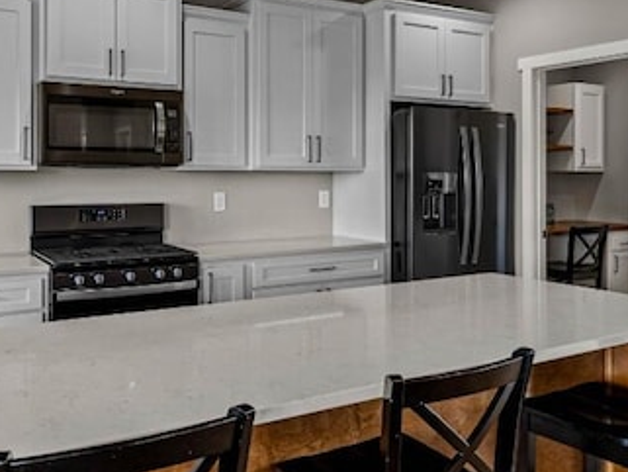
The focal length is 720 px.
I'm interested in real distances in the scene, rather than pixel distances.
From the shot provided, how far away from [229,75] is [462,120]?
1.43 m

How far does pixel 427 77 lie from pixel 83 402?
11.4ft

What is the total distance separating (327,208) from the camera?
4.79m

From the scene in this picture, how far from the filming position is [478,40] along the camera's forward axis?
4.63 metres

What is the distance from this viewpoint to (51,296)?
3.24m

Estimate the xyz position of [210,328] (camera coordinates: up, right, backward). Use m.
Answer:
(-0.25, -0.29, -2.04)

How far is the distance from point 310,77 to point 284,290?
4.27 feet

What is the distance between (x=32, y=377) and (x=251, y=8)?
2.96 metres

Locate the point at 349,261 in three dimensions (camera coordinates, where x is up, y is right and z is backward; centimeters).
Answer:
(-14, 20, -416)

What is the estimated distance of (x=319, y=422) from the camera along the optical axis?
1803 mm

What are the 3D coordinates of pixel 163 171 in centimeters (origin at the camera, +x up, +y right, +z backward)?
(38, -88, -418)

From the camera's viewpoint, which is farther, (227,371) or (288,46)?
(288,46)

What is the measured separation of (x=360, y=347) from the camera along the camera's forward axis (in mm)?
1832

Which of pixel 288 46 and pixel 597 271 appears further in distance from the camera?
pixel 597 271

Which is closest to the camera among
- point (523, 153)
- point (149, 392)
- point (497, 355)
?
point (149, 392)

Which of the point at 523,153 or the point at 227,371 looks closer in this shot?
the point at 227,371

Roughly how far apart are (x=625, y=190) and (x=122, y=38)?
4.24 m

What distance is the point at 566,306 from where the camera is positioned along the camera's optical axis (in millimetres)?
2348

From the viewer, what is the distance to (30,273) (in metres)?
3.21

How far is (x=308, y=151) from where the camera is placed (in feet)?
14.1

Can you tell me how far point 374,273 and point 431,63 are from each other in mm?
1360

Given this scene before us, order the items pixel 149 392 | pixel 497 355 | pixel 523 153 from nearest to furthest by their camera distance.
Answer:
pixel 149 392, pixel 497 355, pixel 523 153

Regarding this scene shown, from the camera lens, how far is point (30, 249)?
380 cm
